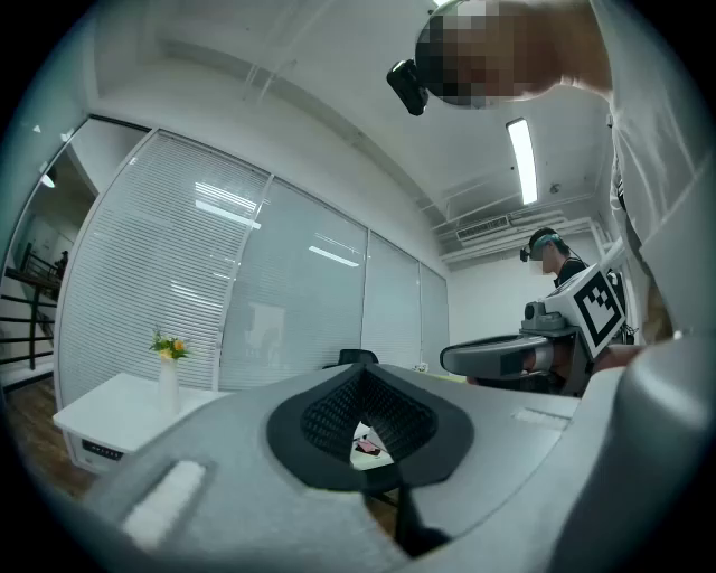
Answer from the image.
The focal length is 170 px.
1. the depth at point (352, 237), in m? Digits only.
1.62
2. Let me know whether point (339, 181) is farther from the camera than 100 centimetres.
Yes.
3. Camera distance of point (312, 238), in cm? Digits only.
133
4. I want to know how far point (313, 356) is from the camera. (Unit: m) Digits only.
1.16
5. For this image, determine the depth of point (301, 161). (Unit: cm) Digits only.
134
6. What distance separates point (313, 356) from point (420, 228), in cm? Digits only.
245
